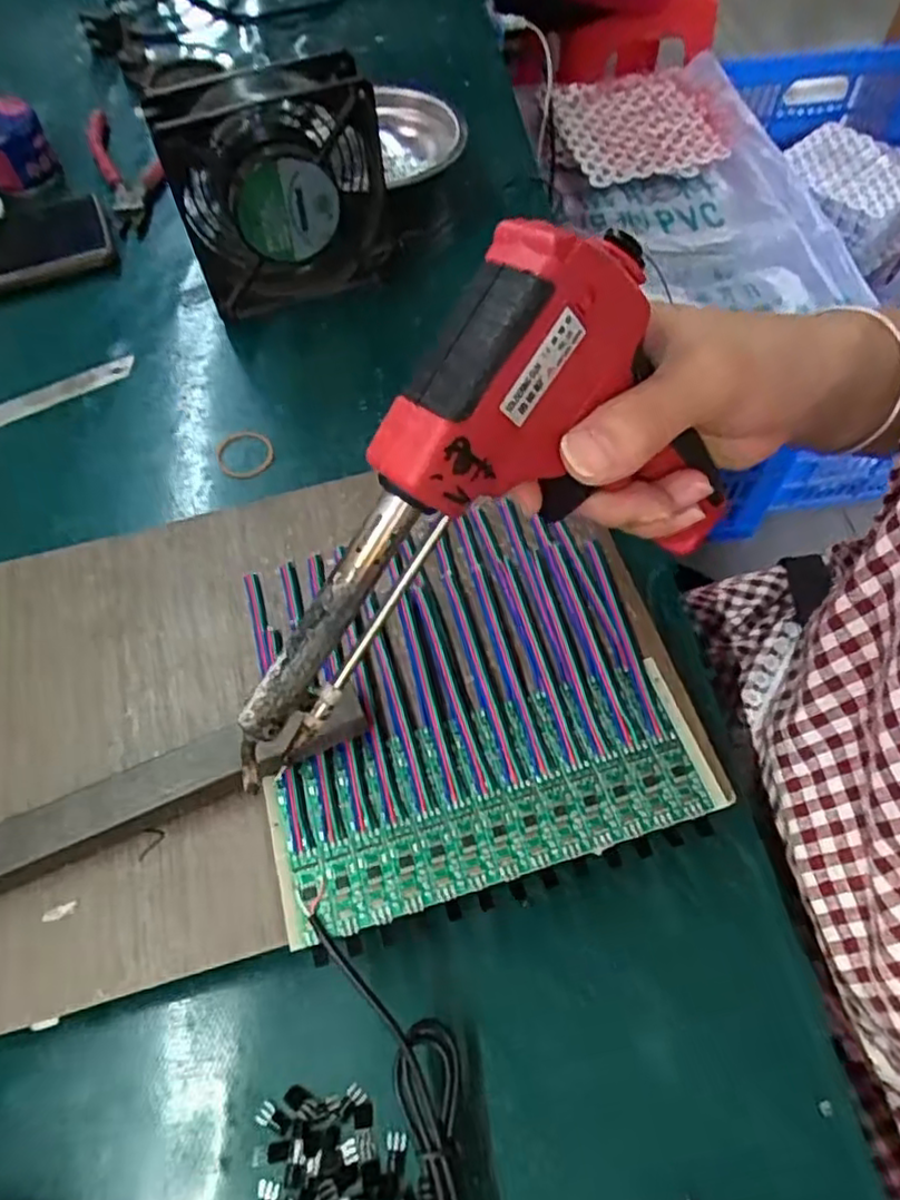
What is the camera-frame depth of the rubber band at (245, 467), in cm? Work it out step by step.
Opposite edges: (215, 455), (275, 455)
True size across the view ≈ 3.4 cm
Size in the image = 275 - 215 = 60 px
Focal length ≈ 730 px
Distance = focal length × true size / size in the image = 730 × 3.4 / 60 = 41.4 cm
